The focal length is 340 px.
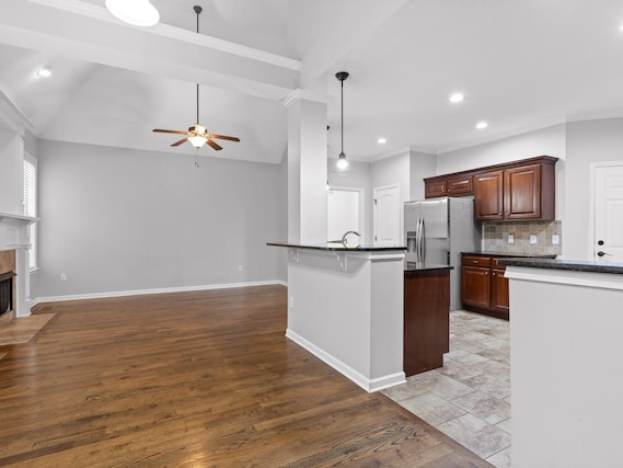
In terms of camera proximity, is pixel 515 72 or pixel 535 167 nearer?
pixel 515 72

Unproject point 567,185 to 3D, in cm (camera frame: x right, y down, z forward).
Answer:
(349, -66, 467)

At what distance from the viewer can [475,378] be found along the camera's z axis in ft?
9.33

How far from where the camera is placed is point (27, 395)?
2.49 meters

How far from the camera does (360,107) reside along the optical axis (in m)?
4.52

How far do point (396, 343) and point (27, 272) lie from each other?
5323mm

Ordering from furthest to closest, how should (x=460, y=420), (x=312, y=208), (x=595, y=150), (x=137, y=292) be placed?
(x=137, y=292) → (x=595, y=150) → (x=312, y=208) → (x=460, y=420)

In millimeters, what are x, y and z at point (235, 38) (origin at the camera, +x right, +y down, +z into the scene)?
(-773, -1987, 3446)

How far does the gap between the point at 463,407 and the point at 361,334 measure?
843 mm

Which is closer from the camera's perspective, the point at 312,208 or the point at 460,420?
the point at 460,420

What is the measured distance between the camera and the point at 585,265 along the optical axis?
136 cm

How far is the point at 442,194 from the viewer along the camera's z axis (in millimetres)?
6178

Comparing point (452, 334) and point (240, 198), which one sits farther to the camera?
point (240, 198)

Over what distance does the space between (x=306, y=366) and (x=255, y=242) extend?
15.3ft

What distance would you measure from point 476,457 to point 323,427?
2.81 ft

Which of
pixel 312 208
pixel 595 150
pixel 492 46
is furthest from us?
pixel 595 150

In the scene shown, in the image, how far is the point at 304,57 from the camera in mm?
3597

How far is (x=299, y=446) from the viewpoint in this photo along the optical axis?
1915mm

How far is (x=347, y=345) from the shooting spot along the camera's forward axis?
9.52ft

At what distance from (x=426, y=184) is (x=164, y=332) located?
5173 mm

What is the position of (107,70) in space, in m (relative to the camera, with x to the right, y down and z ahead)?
(-3.05, -2.44, 5.04)

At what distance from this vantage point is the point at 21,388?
8.53 feet

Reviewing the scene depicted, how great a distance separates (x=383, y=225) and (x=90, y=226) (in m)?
5.61
